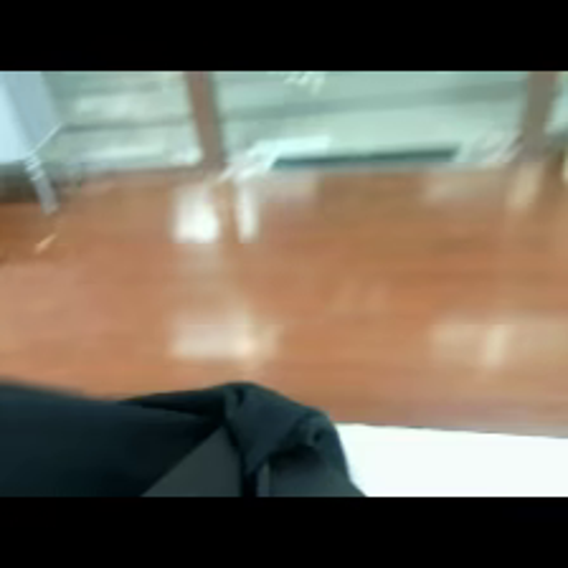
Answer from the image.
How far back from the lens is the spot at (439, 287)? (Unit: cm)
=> 106 centimeters
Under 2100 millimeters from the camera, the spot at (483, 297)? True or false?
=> True
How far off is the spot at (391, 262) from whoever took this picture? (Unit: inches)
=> 45 inches
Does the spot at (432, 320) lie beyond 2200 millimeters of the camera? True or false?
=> False
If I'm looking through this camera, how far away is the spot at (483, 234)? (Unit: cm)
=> 116 centimeters
